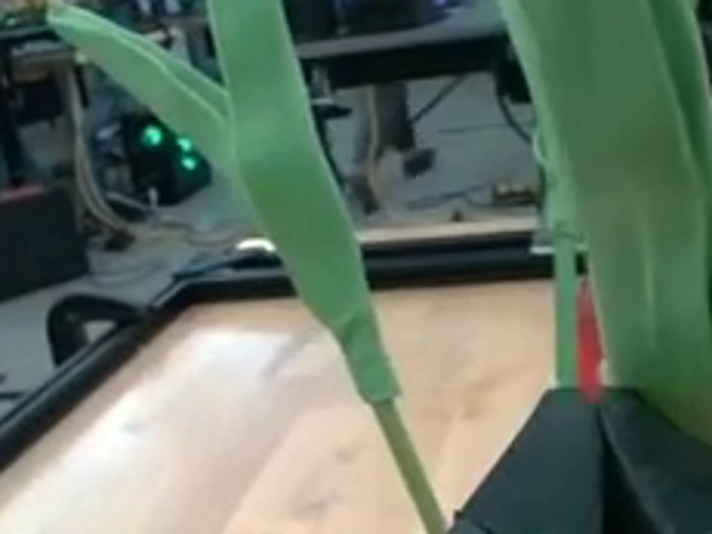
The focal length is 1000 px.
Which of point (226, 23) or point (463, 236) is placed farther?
point (463, 236)

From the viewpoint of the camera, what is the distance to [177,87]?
0.650 feet

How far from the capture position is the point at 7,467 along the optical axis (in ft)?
2.008

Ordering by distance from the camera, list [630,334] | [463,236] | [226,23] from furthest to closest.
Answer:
1. [463,236]
2. [226,23]
3. [630,334]

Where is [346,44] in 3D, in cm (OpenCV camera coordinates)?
(-0.8, -31.9, 146.0)

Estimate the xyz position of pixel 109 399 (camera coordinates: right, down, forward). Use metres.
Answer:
(-0.159, 0.088, 0.689)

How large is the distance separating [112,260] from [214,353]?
384.9 centimetres

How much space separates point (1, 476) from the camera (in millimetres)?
601

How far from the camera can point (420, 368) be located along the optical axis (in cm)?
64.1

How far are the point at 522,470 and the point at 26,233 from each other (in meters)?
4.406

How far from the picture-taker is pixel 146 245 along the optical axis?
459.8 cm

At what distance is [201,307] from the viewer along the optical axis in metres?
0.845

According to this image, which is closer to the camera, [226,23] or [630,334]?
[630,334]

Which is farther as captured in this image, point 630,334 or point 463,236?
point 463,236

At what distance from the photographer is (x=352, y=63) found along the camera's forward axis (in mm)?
1455

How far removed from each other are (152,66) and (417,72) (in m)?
1.254

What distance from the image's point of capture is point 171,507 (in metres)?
0.529

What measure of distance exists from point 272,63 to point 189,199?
204.43 inches

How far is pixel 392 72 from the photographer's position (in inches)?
56.82

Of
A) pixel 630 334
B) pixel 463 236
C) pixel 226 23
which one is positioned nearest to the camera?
pixel 630 334

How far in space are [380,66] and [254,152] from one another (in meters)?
1.297

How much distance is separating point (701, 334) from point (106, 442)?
558mm

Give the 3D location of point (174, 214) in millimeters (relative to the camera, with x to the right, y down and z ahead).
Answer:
(-847, -250, 4968)
